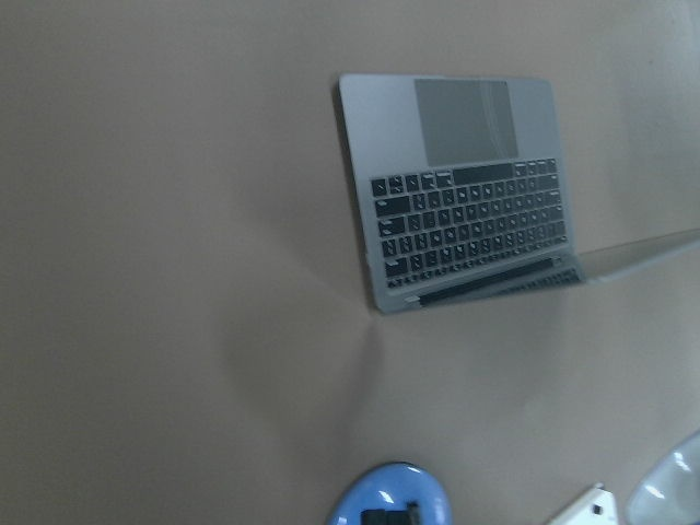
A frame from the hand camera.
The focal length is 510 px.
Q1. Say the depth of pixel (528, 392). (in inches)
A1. approximately 23.1 inches

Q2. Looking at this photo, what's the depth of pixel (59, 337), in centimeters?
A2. approximately 31.9 centimeters

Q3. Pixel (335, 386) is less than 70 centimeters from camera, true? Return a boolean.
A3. true

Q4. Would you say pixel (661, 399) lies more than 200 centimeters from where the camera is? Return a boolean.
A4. false

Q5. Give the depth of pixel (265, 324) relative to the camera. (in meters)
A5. approximately 0.399 meters

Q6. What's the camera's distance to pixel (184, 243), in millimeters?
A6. approximately 363 millimeters

